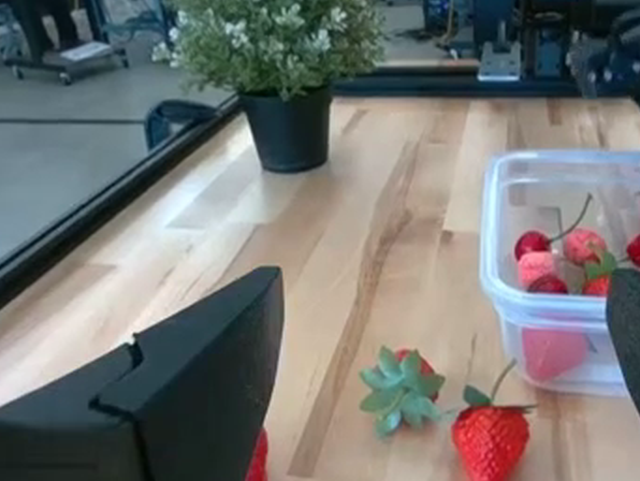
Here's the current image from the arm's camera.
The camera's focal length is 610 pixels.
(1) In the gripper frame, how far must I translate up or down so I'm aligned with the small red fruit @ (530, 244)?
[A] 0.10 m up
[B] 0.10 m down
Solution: B
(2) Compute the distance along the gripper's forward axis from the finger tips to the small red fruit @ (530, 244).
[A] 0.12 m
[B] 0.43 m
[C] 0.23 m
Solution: C
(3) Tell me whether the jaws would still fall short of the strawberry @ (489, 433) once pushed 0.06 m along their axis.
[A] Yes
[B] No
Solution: A
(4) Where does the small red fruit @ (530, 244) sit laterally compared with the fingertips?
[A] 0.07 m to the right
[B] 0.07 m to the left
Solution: A
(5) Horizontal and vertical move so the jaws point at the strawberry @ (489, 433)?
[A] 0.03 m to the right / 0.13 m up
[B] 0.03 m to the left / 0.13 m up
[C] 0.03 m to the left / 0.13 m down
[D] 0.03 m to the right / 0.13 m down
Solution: D
